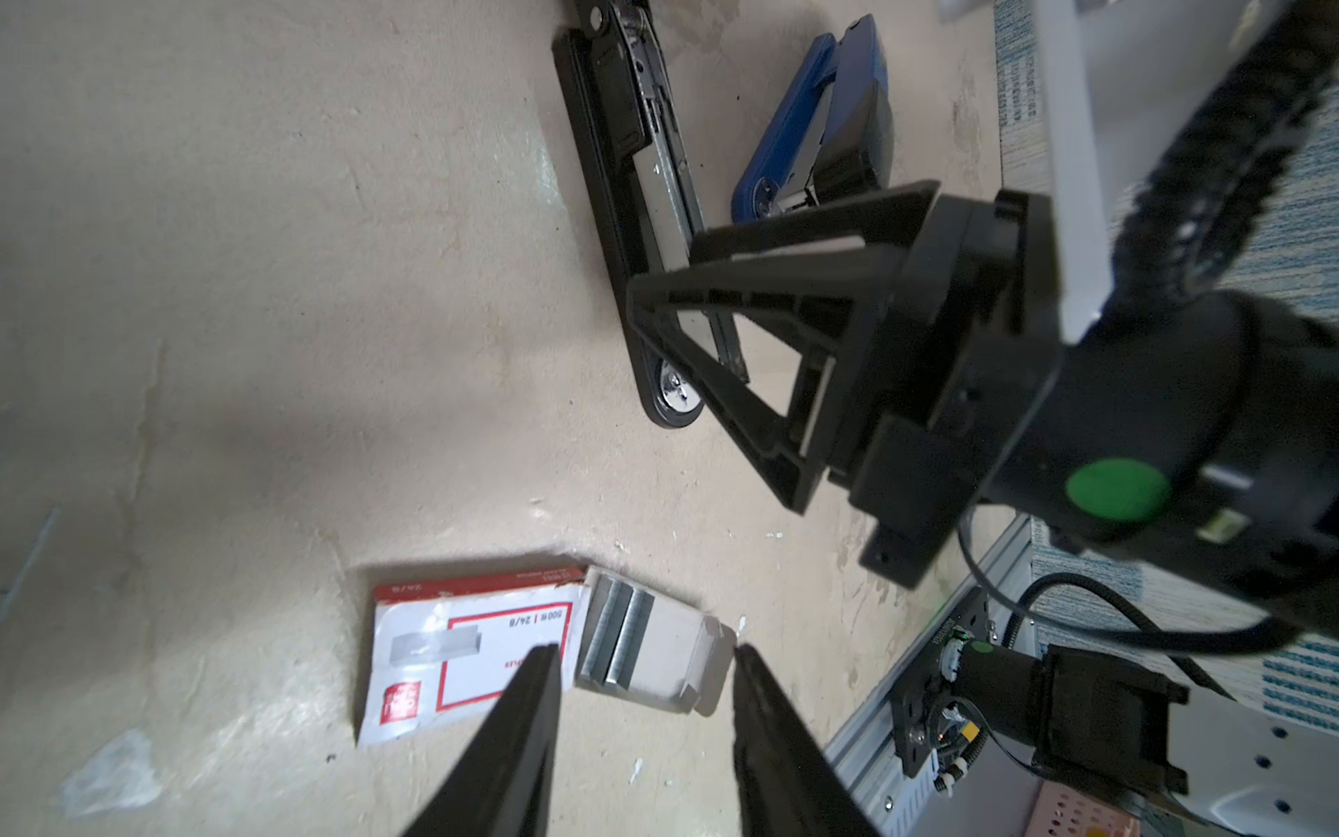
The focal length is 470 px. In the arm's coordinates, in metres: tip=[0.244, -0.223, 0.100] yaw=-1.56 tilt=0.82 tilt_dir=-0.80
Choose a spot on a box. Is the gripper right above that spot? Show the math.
Box: at (472, 653)
Where the gripper would land: (496, 586)
Gap right in the picture ≈ -0.006 m
Gap up in the picture ≈ -0.019 m
Picture right, in the arm's axes = (cos(yaw), sin(yaw)) = (cos(-1.56), sin(-1.56)) = (0.011, -1.000)
Picture up, in the arm's axes = (-sin(yaw), cos(yaw)) = (1.000, 0.011)
Move = gap right · picture right + gap up · picture up = -0.006 · (0.011, -1.000) + (-0.019) · (1.000, 0.011) = (-0.019, 0.006) m
Goal = tip + move = (0.244, -0.223) + (-0.019, 0.006) = (0.225, -0.217) m
Length of the move = √((-0.019)² + 0.006²) = 0.01992 m
Lined up (within 0.02 m)? 0.01992 < 0.02, so yes
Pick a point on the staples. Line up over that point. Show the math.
Staples: at (615, 636)
Where the gripper would land: (496, 586)
Gap right in the picture ≈ 0.054 m
Gap up in the picture ≈ -0.031 m
Picture right, in the arm's axes = (cos(yaw), sin(yaw)) = (cos(-1.56), sin(-1.56)) = (0.011, -1.000)
Picture up, in the arm's axes = (-sin(yaw), cos(yaw)) = (1.000, 0.011)
Move = gap right · picture right + gap up · picture up = 0.054 · (0.011, -1.000) + (-0.031) · (1.000, 0.011) = (-0.030, -0.054) m
Goal = tip + move = (0.244, -0.223) + (-0.030, -0.054) = (0.214, -0.277) m
Length of the move = √((-0.030)² + (-0.054)²) = 0.062 m
Lined up before the move (within 0.02 m)? 0.062 ≥ 0.02, so no
